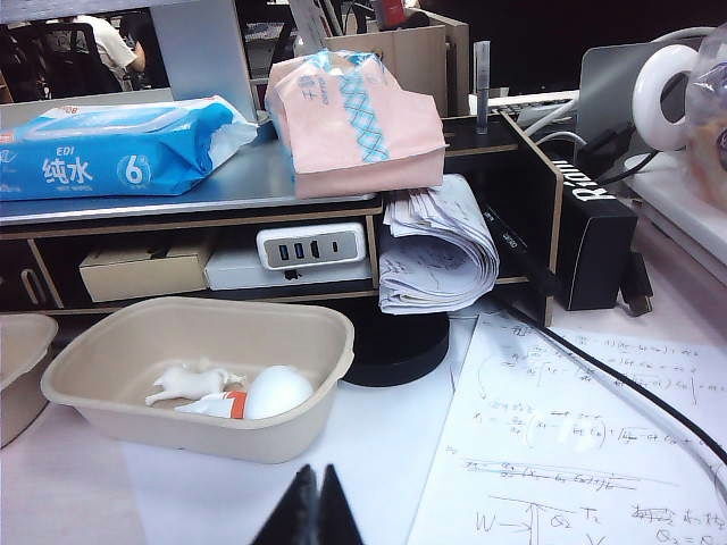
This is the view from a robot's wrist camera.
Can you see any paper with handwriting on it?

Yes, there is a sheet covered in handwritten notes on the right side of the desk.

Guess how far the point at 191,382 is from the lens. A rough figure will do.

approximately 351mm

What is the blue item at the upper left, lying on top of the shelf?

It is a plastic package that looks like a pack of wipes.

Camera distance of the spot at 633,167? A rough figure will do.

approximately 523mm

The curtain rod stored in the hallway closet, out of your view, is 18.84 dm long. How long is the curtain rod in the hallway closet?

The curtain rod is 18.84 dm long.

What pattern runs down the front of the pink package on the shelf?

A blue criss-cross pattern

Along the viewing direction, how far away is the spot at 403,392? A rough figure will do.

approximately 348mm

